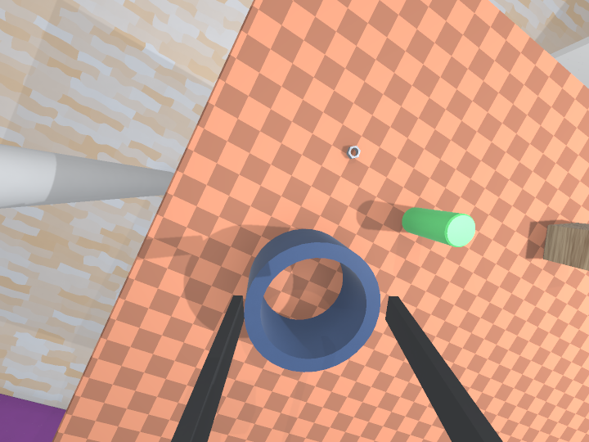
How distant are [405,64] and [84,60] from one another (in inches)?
43.23

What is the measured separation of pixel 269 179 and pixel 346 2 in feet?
0.489

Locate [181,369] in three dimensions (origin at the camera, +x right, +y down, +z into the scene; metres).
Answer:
(-0.102, 0.133, 0.197)

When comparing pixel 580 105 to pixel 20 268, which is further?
pixel 20 268

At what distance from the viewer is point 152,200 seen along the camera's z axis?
0.867 metres

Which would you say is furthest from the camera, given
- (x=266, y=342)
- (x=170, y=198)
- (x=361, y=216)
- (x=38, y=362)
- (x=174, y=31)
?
(x=38, y=362)

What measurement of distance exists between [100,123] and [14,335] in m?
0.905

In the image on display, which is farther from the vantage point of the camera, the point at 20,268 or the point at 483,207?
the point at 20,268

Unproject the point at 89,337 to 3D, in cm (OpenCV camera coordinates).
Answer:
(-85.1, 48.4, 91.3)

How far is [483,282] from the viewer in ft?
0.753

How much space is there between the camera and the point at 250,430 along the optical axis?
21.7 centimetres

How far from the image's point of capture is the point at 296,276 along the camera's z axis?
19.9 centimetres

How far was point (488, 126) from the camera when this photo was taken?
203mm

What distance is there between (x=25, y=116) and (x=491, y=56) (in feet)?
4.171

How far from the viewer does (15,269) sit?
83.6 centimetres

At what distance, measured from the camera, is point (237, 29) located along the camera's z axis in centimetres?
81.8

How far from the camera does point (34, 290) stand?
0.857 metres
